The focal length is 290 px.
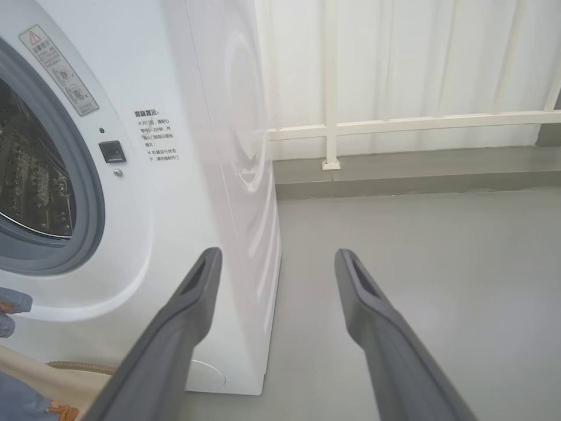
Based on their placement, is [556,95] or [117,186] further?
[556,95]

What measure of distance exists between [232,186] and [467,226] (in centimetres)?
82.7

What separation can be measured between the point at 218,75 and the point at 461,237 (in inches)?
32.31

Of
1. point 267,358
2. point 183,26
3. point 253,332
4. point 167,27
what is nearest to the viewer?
point 167,27

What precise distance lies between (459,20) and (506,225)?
26.97 inches

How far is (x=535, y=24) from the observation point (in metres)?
0.960

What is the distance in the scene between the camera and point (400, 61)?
1.052 m

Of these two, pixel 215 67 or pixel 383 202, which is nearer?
pixel 215 67

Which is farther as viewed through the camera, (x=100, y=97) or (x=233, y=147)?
(x=233, y=147)

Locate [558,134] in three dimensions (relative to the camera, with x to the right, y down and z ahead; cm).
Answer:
(111.5, -30.3, 115.9)

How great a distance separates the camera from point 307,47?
1051 mm

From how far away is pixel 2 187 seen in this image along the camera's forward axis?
45.6 cm

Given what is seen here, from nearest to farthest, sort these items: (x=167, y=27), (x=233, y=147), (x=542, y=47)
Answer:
1. (x=167, y=27)
2. (x=233, y=147)
3. (x=542, y=47)

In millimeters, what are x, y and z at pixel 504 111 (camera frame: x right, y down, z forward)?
(830, -366, 1090)

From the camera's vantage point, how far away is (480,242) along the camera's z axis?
813 millimetres

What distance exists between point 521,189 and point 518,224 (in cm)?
24.2

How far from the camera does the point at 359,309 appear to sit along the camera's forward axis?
8.0 cm

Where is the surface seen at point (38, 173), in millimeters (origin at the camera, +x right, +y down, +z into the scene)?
(-427, -65, 489)

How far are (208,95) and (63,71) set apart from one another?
0.418 feet

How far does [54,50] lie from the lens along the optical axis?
0.244 meters

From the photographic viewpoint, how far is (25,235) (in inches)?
17.28

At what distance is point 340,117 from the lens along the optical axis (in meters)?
1.159

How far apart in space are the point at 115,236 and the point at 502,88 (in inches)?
50.68
